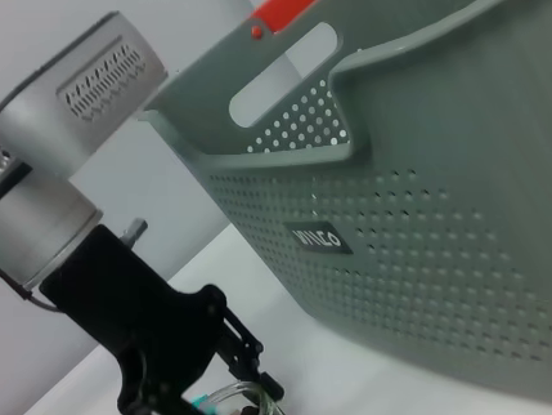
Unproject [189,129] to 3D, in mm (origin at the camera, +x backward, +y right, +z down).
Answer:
(-543, -60, -54)

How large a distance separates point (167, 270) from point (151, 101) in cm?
35.3

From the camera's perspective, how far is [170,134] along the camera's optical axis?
0.475 m

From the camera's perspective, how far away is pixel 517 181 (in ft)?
0.877

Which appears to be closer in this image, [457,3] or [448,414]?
[448,414]

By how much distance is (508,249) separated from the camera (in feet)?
0.967

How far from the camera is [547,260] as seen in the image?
286mm

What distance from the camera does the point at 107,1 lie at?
0.789 metres

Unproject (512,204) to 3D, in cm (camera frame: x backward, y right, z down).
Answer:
(-27.6, 8.3, -0.1)

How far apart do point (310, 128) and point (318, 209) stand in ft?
0.733

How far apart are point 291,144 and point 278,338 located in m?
0.144

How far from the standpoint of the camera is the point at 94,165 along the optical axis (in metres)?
0.804

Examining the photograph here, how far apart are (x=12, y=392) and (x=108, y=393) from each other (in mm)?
163

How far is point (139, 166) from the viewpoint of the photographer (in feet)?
2.703

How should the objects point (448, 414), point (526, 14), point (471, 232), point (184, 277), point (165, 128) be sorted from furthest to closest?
1. point (184, 277)
2. point (165, 128)
3. point (448, 414)
4. point (471, 232)
5. point (526, 14)

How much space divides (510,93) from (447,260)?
0.330ft

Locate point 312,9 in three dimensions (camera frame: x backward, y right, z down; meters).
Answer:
(-0.591, 0.027, -0.150)

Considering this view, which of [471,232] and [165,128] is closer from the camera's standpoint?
[471,232]

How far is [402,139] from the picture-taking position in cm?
28.7

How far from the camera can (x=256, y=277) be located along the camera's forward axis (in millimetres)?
693

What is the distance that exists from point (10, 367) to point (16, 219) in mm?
453

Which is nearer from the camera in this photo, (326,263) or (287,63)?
(326,263)

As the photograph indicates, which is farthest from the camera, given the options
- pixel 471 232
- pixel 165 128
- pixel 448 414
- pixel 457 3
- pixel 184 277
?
pixel 184 277
